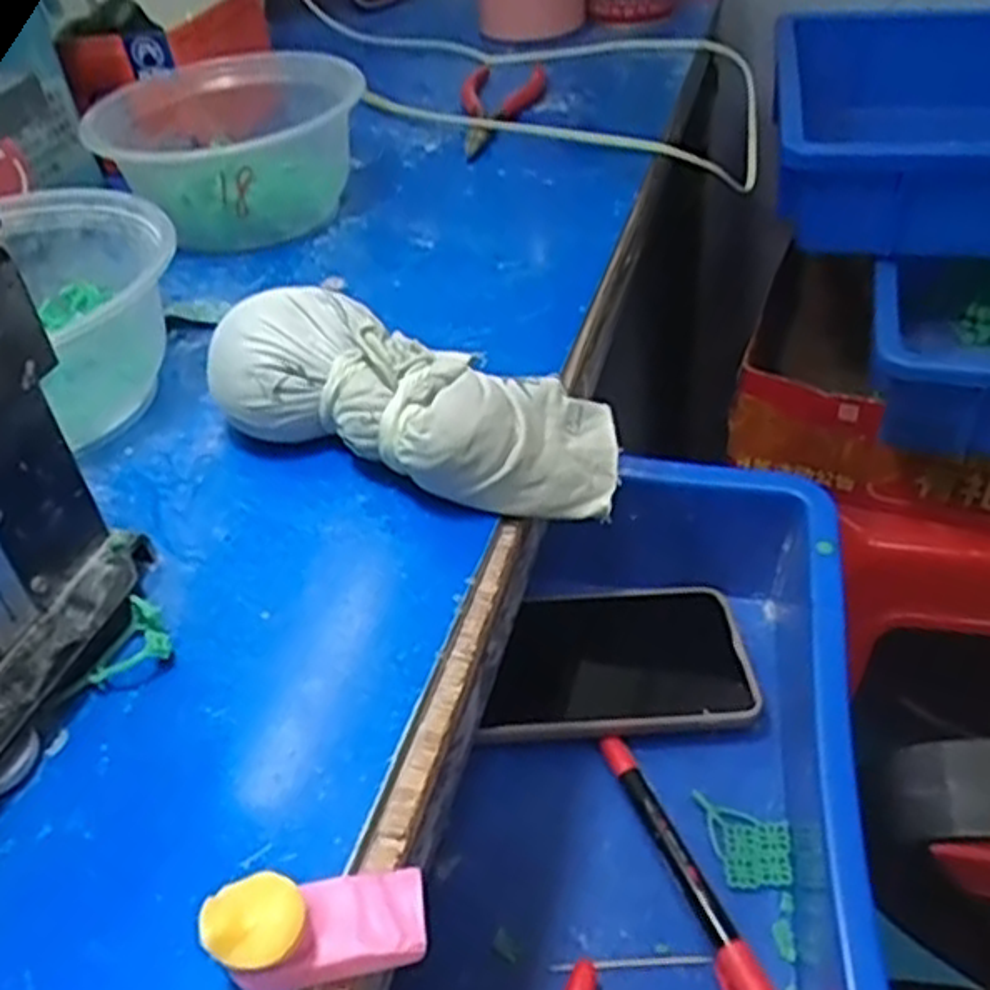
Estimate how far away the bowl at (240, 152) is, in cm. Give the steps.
Opposite edges: (79, 137), (350, 137)
True size parallel to the image plane: about 13.6 cm
Size in the image = 350 - 79 = 271 px
Focal length: about 960 px
Depth = focal length * true size / size in the image = 960 * 13.6 / 271 = 48.2 cm
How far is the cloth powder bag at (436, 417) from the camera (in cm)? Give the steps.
Opposite edges: (210, 341), (618, 472)
True size parallel to the image plane: about 14.7 cm
Size in the image = sqrt((618 - 210)^2 + (472 - 341)^2) = 429 px
Depth = focal length * true size / size in the image = 960 * 14.7 / 429 = 32.9 cm
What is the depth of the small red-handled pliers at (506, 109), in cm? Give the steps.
Opposite edges: (464, 151), (546, 75)
True size parallel to the image plane: about 6.6 cm
Size in the image = sqrt((546 - 464)^2 + (151 - 75)^2) = 112 px
Depth = focal length * true size / size in the image = 960 * 6.6 / 112 = 56.6 cm
